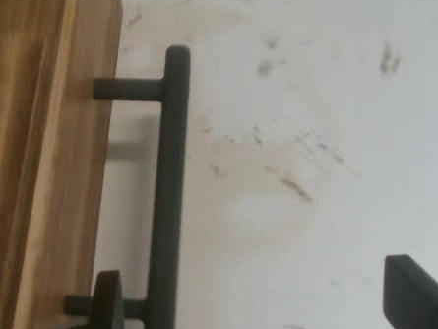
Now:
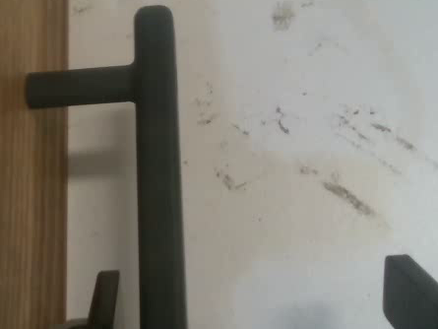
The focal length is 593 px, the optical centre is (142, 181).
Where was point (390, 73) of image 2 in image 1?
[333, 111]
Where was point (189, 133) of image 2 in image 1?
[193, 137]
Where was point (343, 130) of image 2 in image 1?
[297, 145]
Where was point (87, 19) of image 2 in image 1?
[130, 55]
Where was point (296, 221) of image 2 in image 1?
[260, 201]
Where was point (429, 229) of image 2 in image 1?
[348, 214]
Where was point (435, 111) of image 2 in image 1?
[360, 139]
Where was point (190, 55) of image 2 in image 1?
[199, 87]
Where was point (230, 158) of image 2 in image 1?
[219, 156]
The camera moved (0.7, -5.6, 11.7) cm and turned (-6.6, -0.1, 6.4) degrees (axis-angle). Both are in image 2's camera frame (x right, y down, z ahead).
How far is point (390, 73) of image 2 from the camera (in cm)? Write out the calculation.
In image 1: (333, 111)
Lens distortion: small
With the camera's turn undone = (333, 111) rotated by (6.6, 0.1, -6.4) degrees = (325, 19)
Disparity in x = 325 - 390 = -65 px
Pixels from centre = 325 - 142 = 183 px
Depth = (focal length * move right - pixels from centre * move ahead) / disparity = (593 * 0.7 - 183 * 11.7) / (-65) = (415.1 - 2141.1) / (-65) = -1726 / (-65) = 26.6 cm
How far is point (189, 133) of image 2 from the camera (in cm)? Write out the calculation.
In image 1: (193, 137)
Lens distortion: small
With the camera's turn undone = (193, 137) rotated by (6.6, 0.1, -6.4) degrees = (186, 62)
Disparity in y = 62 - 133 = -71 px
Pixels from centre = 62 - 181 = -119 px
Depth = (focal length * move down - pixels from centre * move ahead) / disparity = (593 * (-5.6) - (-119) * 11.7) / (-71) = (-3320.8 - (-1392.3)) / (-71) = -1928.5 / (-71) = 27.2 cm
